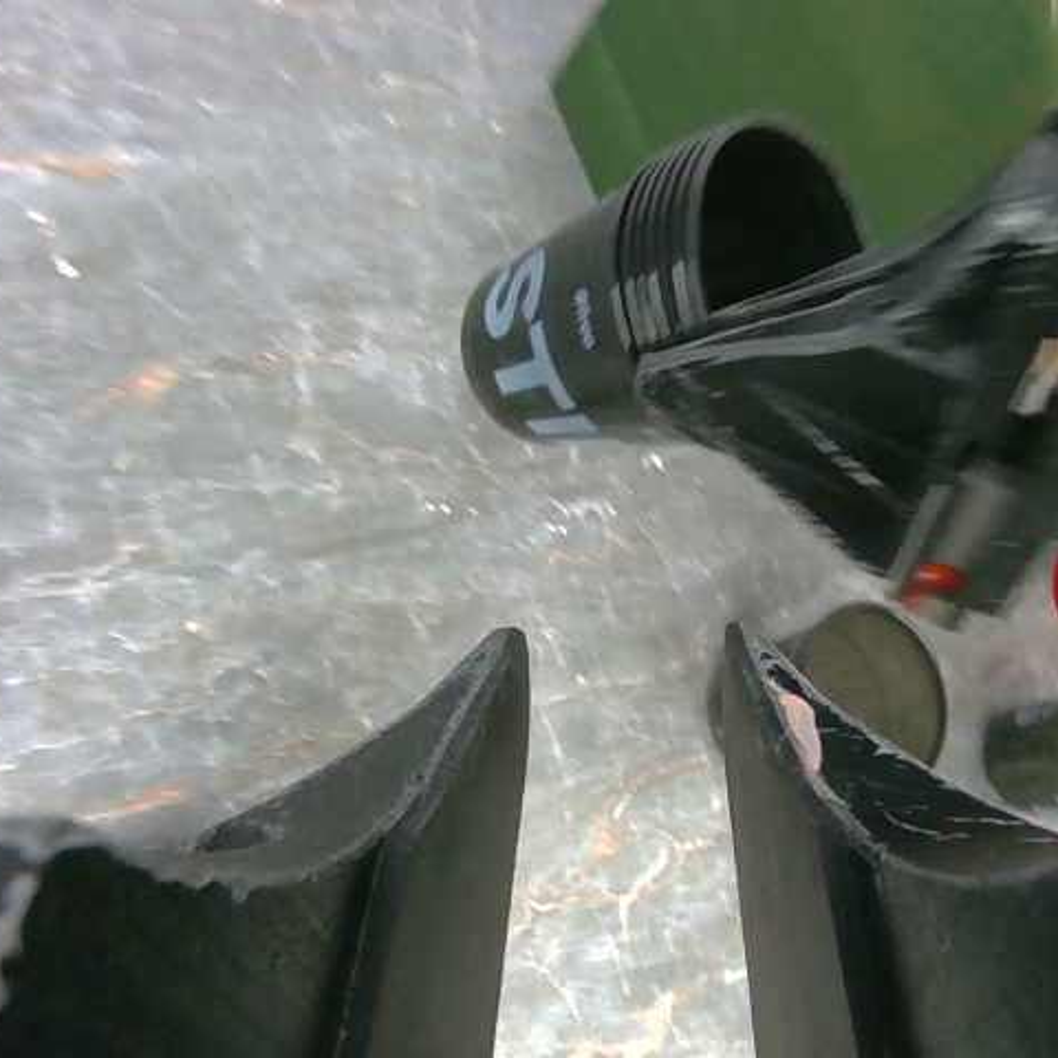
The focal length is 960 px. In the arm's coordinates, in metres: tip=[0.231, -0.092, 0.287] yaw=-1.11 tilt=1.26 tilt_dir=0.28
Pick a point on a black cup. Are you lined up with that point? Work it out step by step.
Black cup: pixel (726, 221)
Where the gripper would land if lowered straight down: (291, 777)
Error right in the image ≈ 0.076 m
Error up in the image ≈ 0.155 m
Image right, in the arm's axes = (cos(yaw), sin(yaw)) = (cos(-1.11), sin(-1.11)) = (0.445, -0.896)
Image up, in the arm's axes = (-sin(yaw), cos(yaw)) = (0.896, 0.445)
Move = error right * image right + error up * image up = 0.076 * (0.445, -0.896) + 0.155 * (0.896, 0.445) = (0.173, 0.001) m
New position = tip + move = (0.231, -0.092) + (0.173, 0.001) = (0.404, -0.091) m
Length of the move = sqrt(0.173^2 + 0.001^2) = 0.173 m
Lined up (within 0.02 m)? 0.173 >= 0.02, so no
